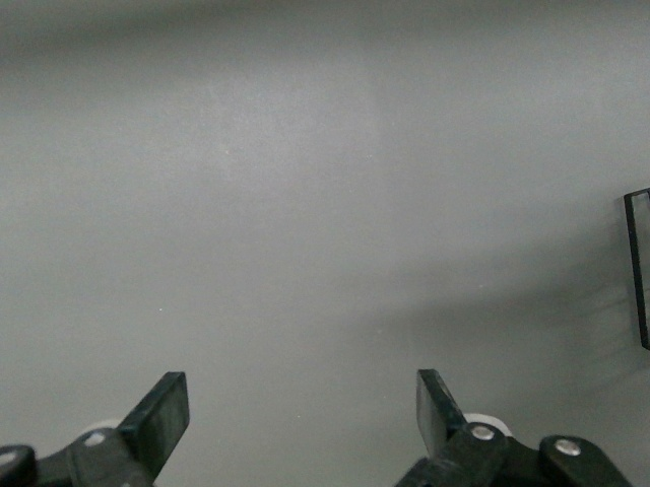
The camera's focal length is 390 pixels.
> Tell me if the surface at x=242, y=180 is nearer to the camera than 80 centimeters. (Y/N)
Y
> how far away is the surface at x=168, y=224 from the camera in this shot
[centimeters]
56 centimeters
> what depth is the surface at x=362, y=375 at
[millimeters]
585 millimeters
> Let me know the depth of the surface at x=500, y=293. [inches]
22 inches
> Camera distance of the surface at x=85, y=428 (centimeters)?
62 centimeters
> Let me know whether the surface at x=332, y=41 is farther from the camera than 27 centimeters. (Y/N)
Y
